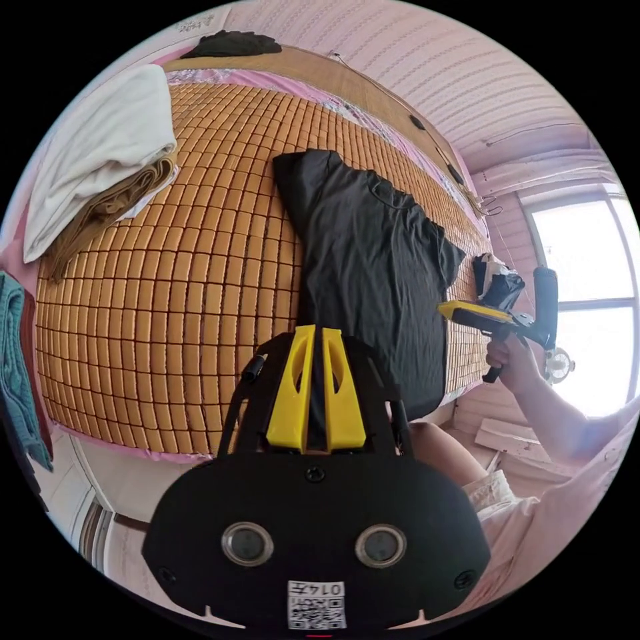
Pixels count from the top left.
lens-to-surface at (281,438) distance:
6.1 cm
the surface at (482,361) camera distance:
74.1 cm
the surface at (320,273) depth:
30.5 cm
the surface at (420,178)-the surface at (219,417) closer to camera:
the surface at (219,417)
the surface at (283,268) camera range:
28.2 cm
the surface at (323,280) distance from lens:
30.8 cm
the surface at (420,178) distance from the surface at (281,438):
87.4 cm
